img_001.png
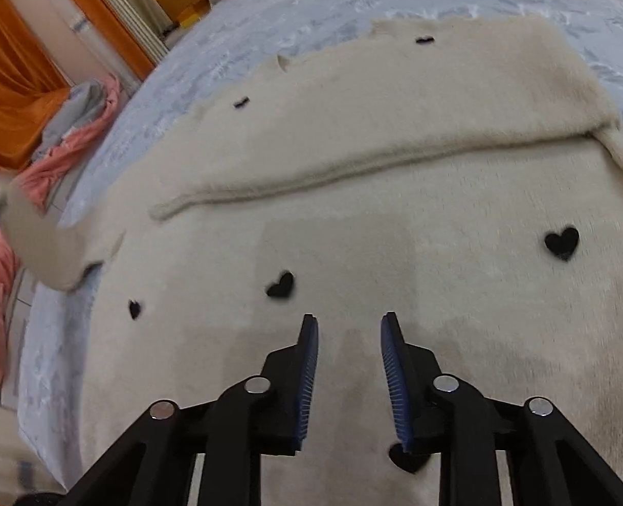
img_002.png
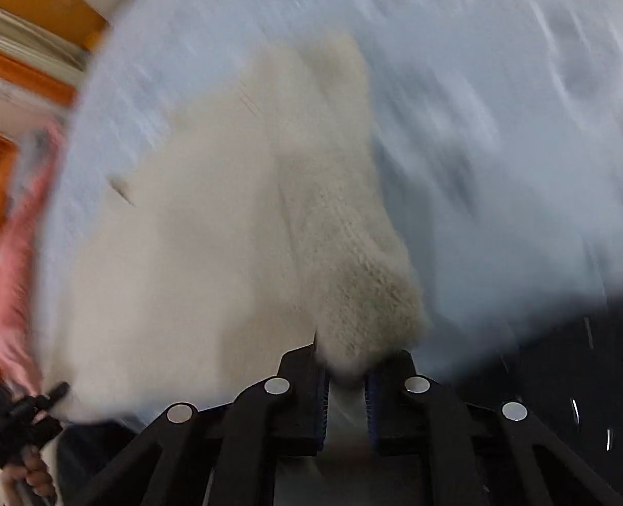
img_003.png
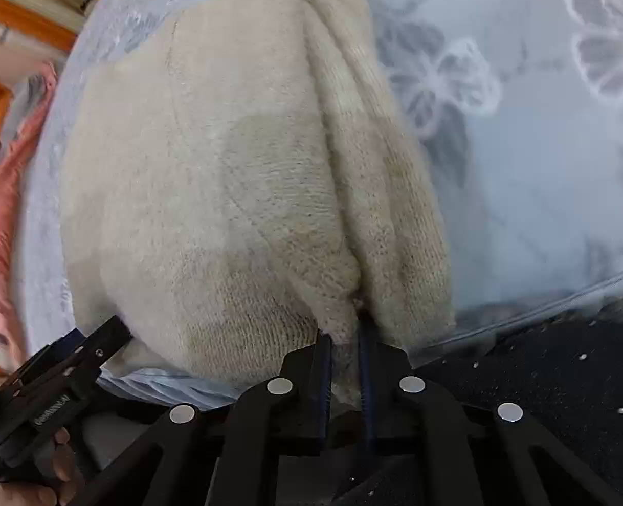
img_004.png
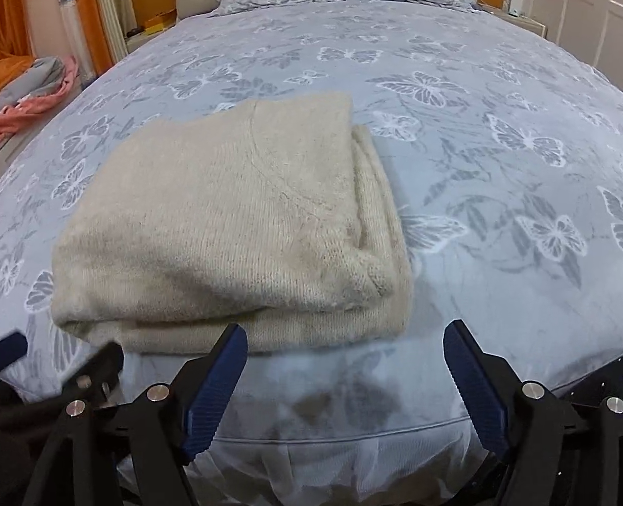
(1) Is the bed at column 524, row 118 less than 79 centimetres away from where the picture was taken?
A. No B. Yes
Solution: B.
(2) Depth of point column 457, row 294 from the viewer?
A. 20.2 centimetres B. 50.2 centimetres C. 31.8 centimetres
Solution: A.
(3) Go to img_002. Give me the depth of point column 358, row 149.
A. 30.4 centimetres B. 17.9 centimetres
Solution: B.
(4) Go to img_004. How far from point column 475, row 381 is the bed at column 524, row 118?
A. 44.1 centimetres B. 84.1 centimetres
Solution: A.
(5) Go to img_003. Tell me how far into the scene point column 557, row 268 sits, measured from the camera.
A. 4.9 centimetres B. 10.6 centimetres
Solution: B.
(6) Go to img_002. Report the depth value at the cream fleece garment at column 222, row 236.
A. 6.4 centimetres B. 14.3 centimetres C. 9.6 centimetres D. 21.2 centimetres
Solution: D.
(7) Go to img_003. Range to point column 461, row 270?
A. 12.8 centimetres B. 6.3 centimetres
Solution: A.
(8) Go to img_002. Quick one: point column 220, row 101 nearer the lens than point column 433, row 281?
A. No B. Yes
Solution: A.
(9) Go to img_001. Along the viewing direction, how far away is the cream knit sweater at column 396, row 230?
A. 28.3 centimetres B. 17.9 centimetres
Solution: B.
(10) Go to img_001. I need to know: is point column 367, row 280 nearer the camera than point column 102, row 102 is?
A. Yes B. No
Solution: A.
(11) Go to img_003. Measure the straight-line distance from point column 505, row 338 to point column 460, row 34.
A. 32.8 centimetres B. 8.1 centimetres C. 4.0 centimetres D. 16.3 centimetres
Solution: D.
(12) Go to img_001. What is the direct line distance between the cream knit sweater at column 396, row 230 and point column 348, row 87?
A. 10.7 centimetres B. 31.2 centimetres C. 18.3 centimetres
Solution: C.
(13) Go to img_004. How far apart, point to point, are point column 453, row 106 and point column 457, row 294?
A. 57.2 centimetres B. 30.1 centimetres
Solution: B.
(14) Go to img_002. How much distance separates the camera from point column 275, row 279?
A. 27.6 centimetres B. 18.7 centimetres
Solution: B.
